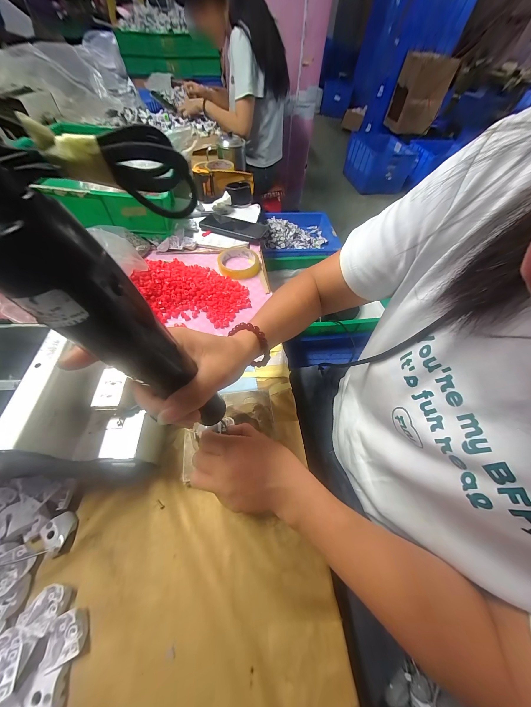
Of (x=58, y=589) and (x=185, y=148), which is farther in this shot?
(x=185, y=148)

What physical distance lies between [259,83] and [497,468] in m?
1.676

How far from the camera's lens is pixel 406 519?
0.800ft

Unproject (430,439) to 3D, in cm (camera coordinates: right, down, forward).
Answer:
(14.5, 7.6, 19.8)

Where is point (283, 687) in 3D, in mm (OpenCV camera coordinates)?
(16, 296, 199)

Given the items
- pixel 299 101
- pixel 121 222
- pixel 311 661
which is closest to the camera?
pixel 311 661

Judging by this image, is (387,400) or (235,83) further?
(235,83)

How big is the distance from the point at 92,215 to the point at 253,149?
1155 mm

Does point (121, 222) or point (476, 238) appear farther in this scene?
point (121, 222)

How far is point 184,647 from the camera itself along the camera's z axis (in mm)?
208

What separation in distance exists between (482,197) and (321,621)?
394 millimetres

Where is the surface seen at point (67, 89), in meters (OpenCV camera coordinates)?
(-1.023, -1.362, 1.160)

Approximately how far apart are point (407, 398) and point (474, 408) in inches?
1.98

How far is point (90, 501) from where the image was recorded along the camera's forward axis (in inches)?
10.46

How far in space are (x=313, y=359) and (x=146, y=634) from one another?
743 mm

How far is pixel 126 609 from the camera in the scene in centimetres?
21.7

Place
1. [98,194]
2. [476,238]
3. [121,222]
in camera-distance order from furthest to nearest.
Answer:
1. [121,222]
2. [98,194]
3. [476,238]

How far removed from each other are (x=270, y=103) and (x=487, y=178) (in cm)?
157.0

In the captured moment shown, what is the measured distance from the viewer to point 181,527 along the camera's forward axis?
0.836 ft

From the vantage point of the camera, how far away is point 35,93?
2.844 ft

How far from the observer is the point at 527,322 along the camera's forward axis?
144 millimetres

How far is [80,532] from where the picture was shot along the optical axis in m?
0.249

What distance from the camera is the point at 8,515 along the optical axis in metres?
0.243
